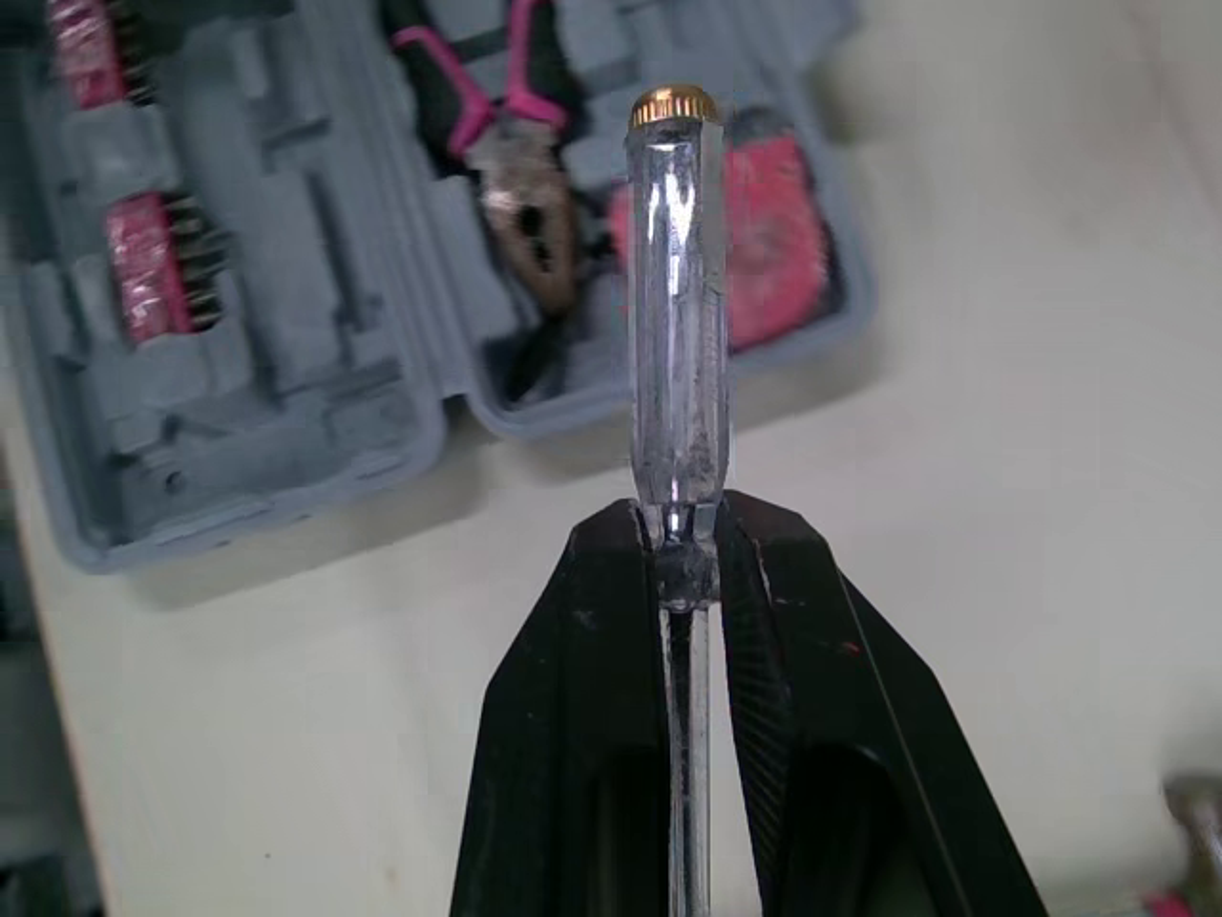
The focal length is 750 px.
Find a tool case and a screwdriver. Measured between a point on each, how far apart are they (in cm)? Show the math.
Tool case: at (371, 310), depth ≈ 22.1 cm
Screwdriver: at (676, 258), depth ≈ 9.7 cm
Gap in the image plane ≈ 8.2 cm
Depth gap = 22.1 - 9.7 = 12.4 cm
Total distance = √(gap in the image plane² + depth gap²) = √(8.2² + 12.4²) = 14.9 cm
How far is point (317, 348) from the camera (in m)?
0.221
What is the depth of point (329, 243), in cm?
22.4
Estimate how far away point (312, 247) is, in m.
0.224
